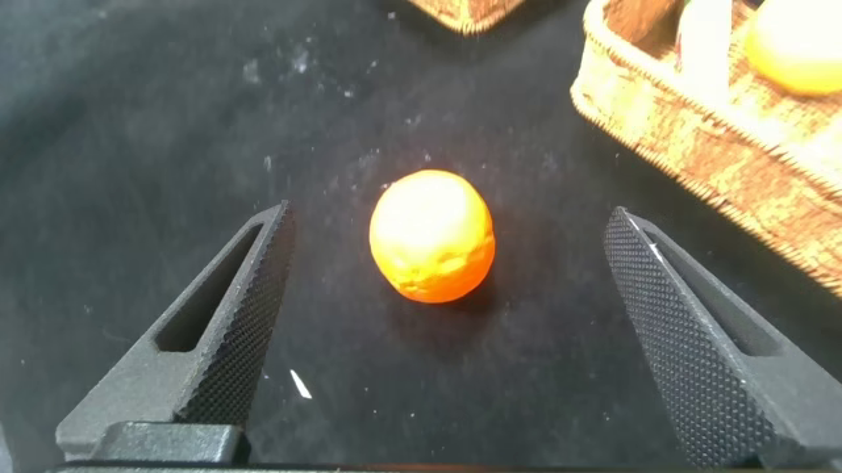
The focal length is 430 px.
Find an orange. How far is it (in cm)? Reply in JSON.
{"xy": [430, 234], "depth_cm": 21.6}
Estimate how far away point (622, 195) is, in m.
0.273
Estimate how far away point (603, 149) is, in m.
0.289
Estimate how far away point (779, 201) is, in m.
0.217
